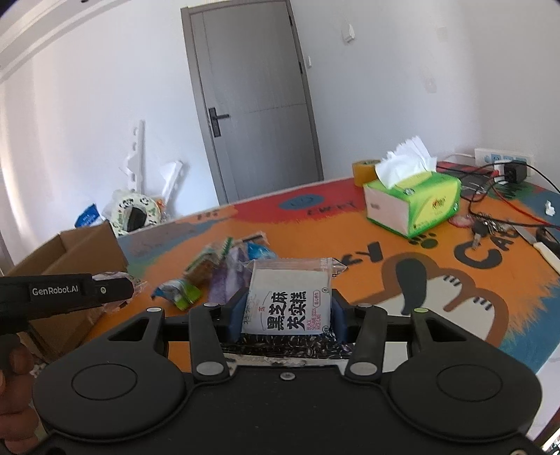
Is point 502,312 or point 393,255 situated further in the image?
point 393,255

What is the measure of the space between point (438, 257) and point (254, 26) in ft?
6.822

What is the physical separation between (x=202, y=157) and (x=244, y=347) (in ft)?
6.270

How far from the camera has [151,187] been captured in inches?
70.61

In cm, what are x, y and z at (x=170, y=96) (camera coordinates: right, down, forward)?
(-85.5, -99.1, 160.1)

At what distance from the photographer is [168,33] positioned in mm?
1403

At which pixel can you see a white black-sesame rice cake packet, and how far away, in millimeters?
(291, 294), 122 millimeters

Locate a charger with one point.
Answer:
(515, 173)

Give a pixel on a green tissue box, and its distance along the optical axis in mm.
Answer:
(413, 203), 296 mm

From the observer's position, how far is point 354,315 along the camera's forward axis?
0.097m

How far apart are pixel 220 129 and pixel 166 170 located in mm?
507

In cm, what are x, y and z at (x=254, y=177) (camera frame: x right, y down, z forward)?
(-24.7, -41.3, 197.7)

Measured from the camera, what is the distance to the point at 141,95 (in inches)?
60.56

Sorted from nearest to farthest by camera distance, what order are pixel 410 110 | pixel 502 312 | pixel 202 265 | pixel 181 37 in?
pixel 502 312 → pixel 202 265 → pixel 410 110 → pixel 181 37

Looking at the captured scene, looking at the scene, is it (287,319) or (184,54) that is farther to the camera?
(184,54)

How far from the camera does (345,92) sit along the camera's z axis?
1.276 metres

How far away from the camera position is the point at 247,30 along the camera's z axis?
60.69 inches

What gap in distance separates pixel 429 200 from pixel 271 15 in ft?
6.789

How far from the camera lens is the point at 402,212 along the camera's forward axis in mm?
311

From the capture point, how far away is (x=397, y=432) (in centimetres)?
3.5
